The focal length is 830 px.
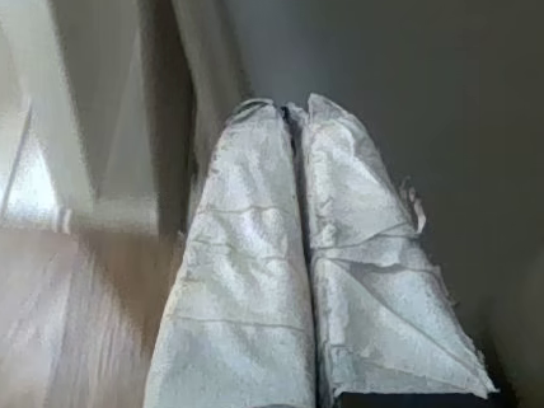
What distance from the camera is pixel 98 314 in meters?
0.815

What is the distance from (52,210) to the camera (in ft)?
2.850

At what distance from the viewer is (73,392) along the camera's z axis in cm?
77.7

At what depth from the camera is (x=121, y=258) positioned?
2.775 feet

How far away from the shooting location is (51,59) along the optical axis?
0.677 meters

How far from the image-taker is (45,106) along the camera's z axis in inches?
29.06

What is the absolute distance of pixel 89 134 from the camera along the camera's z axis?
0.804 metres
